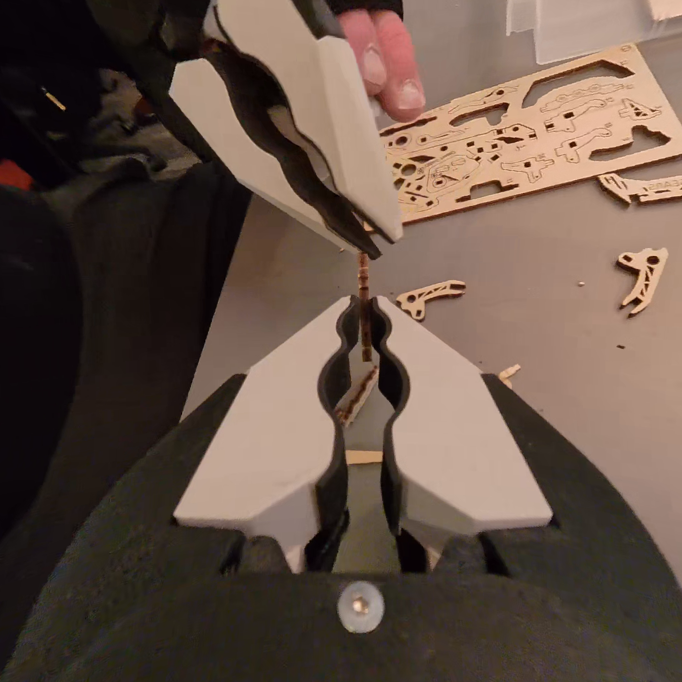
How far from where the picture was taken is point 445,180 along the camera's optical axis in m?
0.23

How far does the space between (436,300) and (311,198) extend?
0.286 ft

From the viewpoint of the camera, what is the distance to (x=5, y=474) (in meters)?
0.23

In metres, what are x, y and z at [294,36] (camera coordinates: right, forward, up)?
(-0.013, 0.119, 0.093)

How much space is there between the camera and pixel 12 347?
0.791 ft

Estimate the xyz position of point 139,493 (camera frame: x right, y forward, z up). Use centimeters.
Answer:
(-3.4, 7.0, -2.6)

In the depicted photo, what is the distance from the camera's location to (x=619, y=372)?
15.4 centimetres

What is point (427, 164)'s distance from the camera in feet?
0.77

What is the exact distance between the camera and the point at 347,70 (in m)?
0.12

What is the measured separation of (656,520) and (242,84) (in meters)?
0.22

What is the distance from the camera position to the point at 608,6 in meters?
0.22

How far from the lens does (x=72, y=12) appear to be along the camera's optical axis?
26.0cm

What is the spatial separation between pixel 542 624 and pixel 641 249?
0.18 metres

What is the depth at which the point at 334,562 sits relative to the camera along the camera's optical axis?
16.7 centimetres

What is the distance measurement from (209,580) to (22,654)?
0.076 feet

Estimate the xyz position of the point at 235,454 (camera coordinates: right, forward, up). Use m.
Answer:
(-0.020, 0.076, -0.021)

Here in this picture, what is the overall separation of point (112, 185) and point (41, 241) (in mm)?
99

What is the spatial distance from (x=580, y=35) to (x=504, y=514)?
0.30 m
